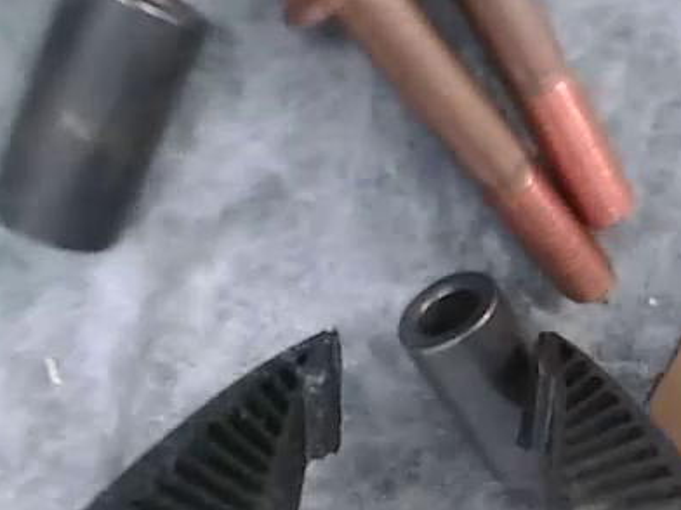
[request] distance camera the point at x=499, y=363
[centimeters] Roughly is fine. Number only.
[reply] 13
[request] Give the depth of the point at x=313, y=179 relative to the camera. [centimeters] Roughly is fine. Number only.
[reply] 12
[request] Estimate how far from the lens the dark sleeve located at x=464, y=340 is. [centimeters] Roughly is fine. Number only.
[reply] 13
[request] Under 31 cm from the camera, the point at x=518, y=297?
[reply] yes
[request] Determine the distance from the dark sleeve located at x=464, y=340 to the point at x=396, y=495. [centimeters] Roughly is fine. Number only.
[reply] 4
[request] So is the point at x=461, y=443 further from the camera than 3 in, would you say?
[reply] yes
